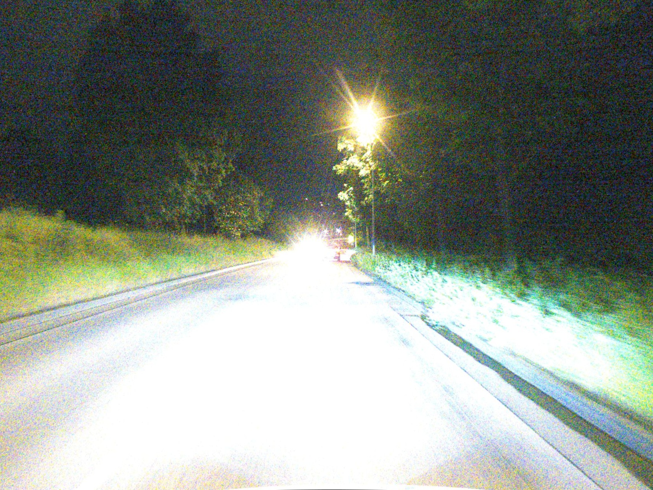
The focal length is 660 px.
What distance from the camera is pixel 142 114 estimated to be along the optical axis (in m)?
34.7

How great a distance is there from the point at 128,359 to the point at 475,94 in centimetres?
1265

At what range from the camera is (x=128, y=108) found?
31027 mm

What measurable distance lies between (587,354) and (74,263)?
1256 cm

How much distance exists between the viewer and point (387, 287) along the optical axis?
2215 cm

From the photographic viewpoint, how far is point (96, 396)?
21.6 feet

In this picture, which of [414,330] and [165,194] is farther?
[165,194]

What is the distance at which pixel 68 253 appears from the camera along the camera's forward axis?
19.0 meters

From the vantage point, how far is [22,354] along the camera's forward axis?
896cm

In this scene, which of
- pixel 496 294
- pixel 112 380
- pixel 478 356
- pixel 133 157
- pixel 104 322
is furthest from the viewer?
pixel 133 157

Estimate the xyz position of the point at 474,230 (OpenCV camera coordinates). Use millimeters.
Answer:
(10442, -997, 46582)

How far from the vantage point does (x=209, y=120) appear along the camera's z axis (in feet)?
112

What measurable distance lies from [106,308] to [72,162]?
184 feet

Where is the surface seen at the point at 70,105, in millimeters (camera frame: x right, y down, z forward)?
(-13237, -6875, 34138)

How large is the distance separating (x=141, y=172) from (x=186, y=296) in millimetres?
12678

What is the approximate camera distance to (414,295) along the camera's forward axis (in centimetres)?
1698

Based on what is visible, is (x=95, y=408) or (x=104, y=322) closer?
(x=95, y=408)

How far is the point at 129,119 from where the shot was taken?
30.8 meters

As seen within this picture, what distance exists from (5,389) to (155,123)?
2676cm

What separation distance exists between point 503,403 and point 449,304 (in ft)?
16.4

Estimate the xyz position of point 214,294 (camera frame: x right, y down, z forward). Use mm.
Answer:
(-3334, 1399, 19659)

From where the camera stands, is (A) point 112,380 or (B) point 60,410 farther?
(A) point 112,380

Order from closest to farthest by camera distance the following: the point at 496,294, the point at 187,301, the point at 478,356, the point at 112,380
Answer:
the point at 112,380 < the point at 478,356 < the point at 496,294 < the point at 187,301
